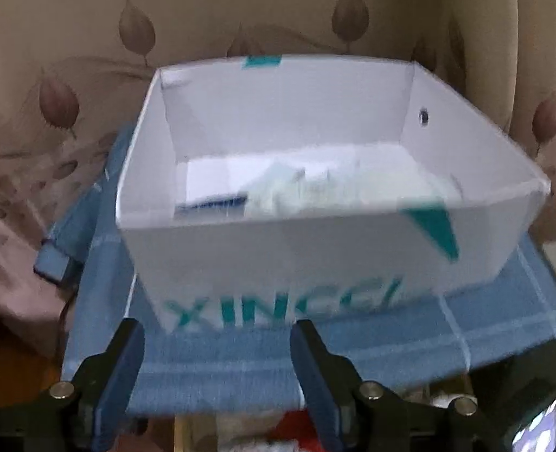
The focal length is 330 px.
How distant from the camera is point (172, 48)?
408 mm

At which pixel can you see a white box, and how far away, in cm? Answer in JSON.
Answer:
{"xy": [276, 261], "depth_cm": 17.9}

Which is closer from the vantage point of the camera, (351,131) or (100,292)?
(100,292)

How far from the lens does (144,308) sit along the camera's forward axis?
0.234 m

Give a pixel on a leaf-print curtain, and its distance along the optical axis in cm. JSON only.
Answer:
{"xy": [59, 51], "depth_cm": 34.3}

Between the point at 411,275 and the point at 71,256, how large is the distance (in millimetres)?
456

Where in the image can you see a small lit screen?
(539,437)

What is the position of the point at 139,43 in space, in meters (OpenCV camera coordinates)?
(-0.183, -0.261, 0.389)

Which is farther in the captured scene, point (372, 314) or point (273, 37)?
point (273, 37)

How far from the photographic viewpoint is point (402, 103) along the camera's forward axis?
37.2 centimetres

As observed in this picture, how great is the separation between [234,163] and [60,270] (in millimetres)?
318

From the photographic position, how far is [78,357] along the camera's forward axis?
0.649 feet

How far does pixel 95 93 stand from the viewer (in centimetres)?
41.7

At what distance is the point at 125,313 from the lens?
0.752ft

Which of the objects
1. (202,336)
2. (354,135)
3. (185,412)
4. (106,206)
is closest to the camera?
(185,412)

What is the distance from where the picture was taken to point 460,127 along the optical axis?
289 mm

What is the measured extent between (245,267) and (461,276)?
178 mm

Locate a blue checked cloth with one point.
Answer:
(335, 345)

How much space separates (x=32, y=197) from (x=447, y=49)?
69.2 cm

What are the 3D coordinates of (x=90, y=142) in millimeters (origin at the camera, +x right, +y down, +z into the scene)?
(-292, -137, 458)

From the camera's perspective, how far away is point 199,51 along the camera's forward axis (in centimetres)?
42.0
